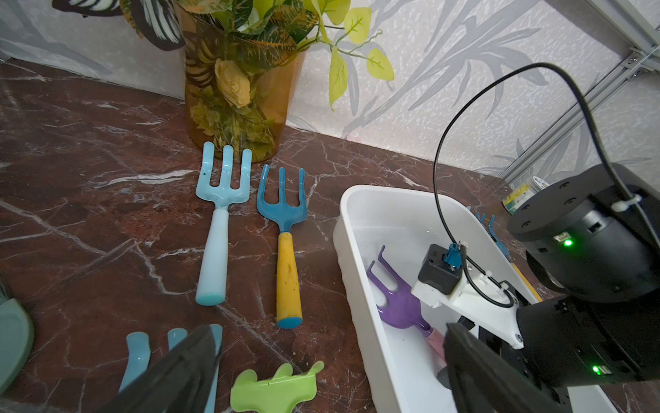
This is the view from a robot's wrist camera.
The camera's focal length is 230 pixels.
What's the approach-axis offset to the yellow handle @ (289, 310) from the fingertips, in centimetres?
9.7
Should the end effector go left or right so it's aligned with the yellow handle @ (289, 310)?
left
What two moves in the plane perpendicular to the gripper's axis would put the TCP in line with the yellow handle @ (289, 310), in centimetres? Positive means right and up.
-3.8, -10.1
